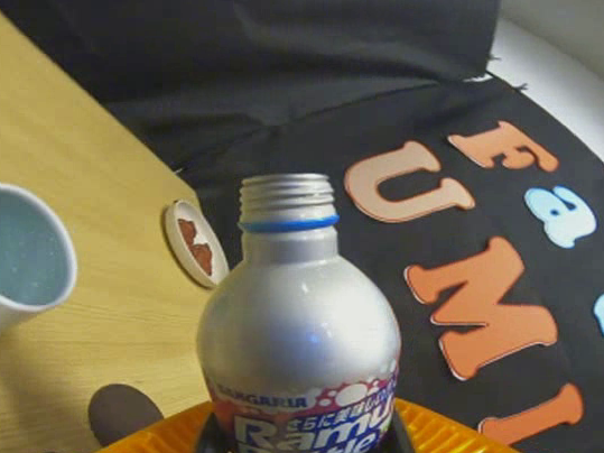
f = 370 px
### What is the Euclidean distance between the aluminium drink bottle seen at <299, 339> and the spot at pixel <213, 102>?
904mm.

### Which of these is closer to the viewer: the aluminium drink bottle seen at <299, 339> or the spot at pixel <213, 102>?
The aluminium drink bottle seen at <299, 339>.

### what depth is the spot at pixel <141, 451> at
81mm.

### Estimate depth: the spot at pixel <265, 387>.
86mm.

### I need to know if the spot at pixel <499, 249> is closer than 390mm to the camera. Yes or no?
No.

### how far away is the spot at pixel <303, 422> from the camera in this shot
87mm.

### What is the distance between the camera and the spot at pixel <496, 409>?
696mm.

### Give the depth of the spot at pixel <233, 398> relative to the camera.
91mm.

